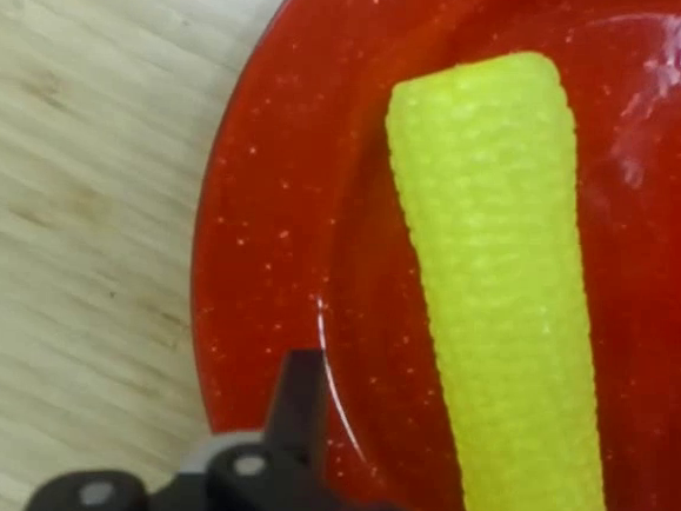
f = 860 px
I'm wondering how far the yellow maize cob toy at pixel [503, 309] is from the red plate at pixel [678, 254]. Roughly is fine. Straight-line distance, the red plate at pixel [678, 254] to the yellow maize cob toy at pixel [503, 309]: 66 mm.
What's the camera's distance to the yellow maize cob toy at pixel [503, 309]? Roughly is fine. The distance from the camera to the yellow maize cob toy at pixel [503, 309] is 201 mm.
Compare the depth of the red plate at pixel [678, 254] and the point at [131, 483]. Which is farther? From the camera's viewpoint, the farther of the red plate at pixel [678, 254] and the point at [131, 483] is the red plate at pixel [678, 254].
